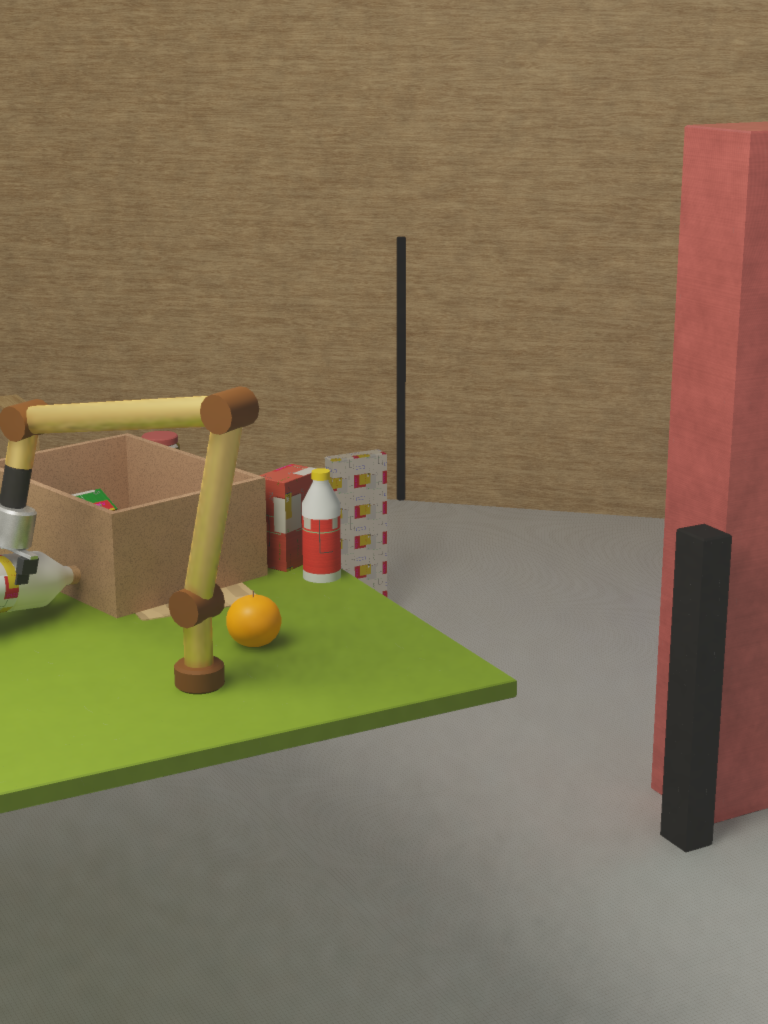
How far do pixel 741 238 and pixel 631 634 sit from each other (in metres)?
1.76

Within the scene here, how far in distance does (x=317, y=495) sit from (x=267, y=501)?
4.40 inches

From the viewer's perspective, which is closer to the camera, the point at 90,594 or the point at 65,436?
the point at 90,594

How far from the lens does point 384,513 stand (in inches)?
189.38

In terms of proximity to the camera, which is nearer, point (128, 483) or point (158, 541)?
point (158, 541)

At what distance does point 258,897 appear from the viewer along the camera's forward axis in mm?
3424

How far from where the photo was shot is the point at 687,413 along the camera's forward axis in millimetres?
3570

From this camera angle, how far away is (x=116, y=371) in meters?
6.29

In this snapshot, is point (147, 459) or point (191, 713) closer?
point (191, 713)

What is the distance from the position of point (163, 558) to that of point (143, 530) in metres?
0.07

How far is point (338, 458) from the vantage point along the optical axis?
4.70 metres

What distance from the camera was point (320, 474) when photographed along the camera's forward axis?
2700 mm

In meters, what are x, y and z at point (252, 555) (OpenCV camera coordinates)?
(-0.218, 0.072, 2.737)

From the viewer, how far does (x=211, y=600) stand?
227.6cm

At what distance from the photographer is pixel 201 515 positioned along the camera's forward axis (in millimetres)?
2217

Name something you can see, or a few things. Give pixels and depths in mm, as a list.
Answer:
- bottle (321, 530): 2711 mm

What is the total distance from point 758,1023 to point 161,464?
1.48m

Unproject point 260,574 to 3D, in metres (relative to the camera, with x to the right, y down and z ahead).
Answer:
(-0.206, 0.104, 2.758)
